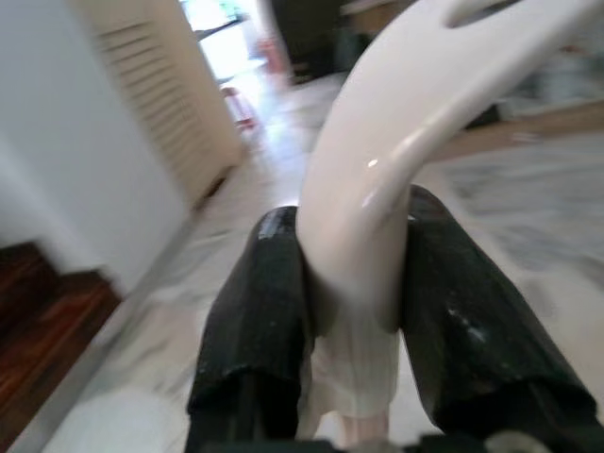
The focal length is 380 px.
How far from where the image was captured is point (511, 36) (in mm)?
74

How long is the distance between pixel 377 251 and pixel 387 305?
1.5cm

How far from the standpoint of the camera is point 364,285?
68mm

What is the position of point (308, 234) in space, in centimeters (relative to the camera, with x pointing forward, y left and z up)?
(6.9, -0.1, -0.2)

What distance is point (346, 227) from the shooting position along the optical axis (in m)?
0.06

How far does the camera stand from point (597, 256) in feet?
3.17

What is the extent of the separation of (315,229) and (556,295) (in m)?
1.08

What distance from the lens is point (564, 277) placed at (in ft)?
3.13

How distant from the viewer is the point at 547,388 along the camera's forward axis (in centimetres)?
7.2

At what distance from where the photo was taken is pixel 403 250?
0.07 metres

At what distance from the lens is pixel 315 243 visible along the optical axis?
2.61 inches

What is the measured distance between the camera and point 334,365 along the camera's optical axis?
3.38 inches

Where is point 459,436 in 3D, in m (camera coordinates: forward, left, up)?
(0.085, -0.035, -0.048)

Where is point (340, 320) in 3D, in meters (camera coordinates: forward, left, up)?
(0.075, -0.008, -0.019)
